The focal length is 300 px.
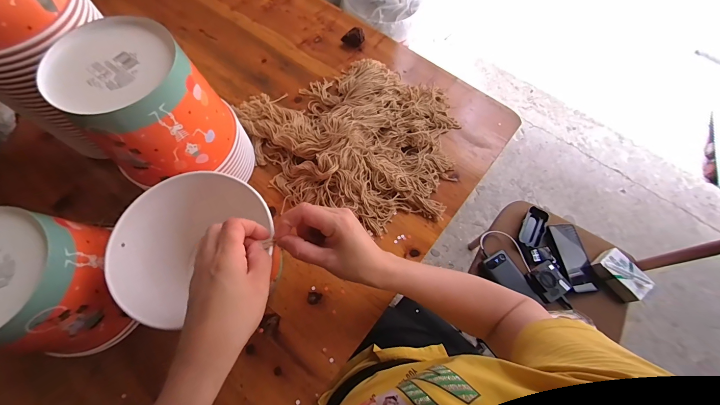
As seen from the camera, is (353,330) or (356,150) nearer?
(353,330)

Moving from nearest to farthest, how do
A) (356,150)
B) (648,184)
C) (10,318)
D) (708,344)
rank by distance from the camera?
(10,318) → (356,150) → (708,344) → (648,184)

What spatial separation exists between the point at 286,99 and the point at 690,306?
1.556m

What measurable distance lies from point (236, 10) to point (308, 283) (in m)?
0.584

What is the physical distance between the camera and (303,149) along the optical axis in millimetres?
474

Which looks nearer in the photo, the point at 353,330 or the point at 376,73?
the point at 353,330

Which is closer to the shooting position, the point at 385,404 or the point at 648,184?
the point at 385,404

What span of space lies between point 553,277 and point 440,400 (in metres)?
0.559

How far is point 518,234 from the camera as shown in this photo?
2.516ft

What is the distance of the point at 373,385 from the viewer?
1.226ft

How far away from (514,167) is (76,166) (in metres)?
1.406

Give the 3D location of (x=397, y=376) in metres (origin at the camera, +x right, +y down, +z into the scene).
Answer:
(0.046, 0.213, 0.371)

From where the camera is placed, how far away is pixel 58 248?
30.1 cm

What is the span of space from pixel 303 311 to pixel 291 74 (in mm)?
425

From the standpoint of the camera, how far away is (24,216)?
0.304 metres

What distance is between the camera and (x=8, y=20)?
1.002ft

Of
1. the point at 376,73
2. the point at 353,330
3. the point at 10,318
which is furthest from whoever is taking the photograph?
the point at 376,73

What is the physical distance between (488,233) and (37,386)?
83.2cm

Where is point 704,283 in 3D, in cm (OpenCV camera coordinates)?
(128.2, 30.2, 112.7)

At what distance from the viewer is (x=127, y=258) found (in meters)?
0.321

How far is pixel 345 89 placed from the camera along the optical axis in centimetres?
53.3

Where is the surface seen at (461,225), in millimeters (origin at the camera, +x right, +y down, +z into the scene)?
(405, 92, 1206)

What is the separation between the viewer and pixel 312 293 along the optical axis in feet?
1.399
